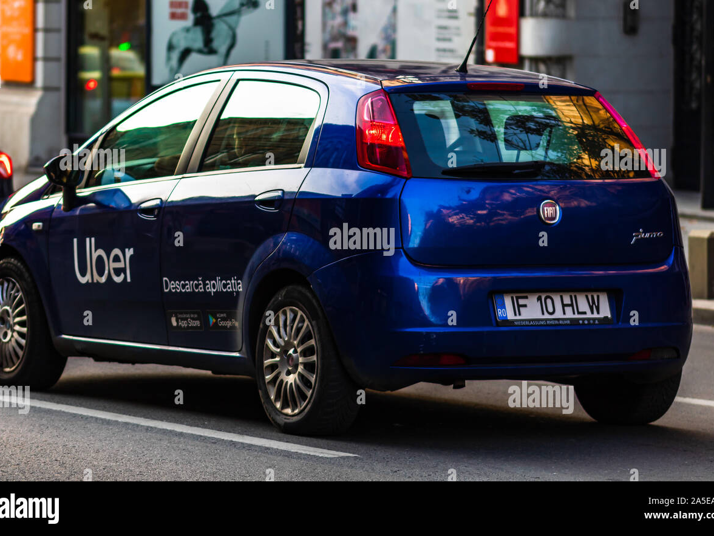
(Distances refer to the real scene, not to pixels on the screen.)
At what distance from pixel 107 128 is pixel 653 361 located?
10.1 feet

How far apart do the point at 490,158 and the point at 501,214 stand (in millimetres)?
258

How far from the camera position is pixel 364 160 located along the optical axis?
6.25 meters

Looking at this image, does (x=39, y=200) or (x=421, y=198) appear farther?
(x=39, y=200)

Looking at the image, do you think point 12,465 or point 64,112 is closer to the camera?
point 12,465

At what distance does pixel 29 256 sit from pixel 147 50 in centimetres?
1430

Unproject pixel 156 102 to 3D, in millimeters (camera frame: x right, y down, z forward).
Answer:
(-990, -819, 7534)

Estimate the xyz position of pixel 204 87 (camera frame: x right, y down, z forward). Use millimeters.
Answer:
(-733, -868, 7311)

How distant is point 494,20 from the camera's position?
22.5 metres

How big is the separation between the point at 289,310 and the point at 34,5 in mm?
22876

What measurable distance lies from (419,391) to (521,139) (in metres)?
2.27

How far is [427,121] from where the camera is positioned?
628cm

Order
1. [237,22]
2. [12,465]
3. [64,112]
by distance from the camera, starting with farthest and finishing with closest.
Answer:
[64,112], [237,22], [12,465]

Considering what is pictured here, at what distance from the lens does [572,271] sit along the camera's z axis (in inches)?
246

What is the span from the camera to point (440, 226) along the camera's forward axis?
6.08m

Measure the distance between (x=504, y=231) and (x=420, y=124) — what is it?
57cm

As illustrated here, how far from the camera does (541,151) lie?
20.9 ft

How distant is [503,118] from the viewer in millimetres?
6397

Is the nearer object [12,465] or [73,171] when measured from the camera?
[12,465]

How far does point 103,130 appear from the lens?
788 centimetres

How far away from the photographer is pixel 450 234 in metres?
6.09

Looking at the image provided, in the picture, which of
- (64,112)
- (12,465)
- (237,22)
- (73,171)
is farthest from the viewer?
(64,112)

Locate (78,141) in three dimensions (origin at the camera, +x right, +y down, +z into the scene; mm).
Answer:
(-5087, -2308, 27766)
